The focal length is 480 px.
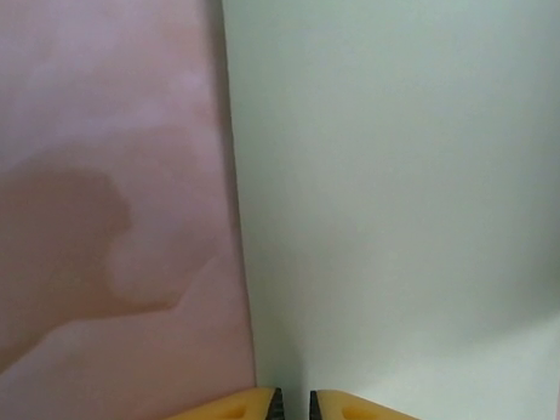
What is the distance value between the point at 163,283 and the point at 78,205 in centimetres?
1.8

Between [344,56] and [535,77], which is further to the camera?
[535,77]

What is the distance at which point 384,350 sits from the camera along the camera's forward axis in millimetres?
103

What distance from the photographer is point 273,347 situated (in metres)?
0.089

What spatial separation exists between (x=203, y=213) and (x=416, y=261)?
0.049m

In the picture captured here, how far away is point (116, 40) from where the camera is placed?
0.221 ft

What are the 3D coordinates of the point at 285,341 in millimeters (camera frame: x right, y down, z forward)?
(1, 25, 90)

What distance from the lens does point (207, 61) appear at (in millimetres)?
74

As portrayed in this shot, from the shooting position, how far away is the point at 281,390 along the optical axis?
92 mm

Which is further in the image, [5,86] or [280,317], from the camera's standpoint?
[280,317]

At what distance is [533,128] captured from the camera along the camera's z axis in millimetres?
112

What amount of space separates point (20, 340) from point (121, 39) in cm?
4.5

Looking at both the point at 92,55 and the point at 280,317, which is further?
the point at 280,317

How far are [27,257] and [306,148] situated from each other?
4.7 cm

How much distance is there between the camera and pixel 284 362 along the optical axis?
0.091m

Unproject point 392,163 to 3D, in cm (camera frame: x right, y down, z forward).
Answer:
(2.2, -0.9, 9.4)

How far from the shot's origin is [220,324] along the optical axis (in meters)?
0.083

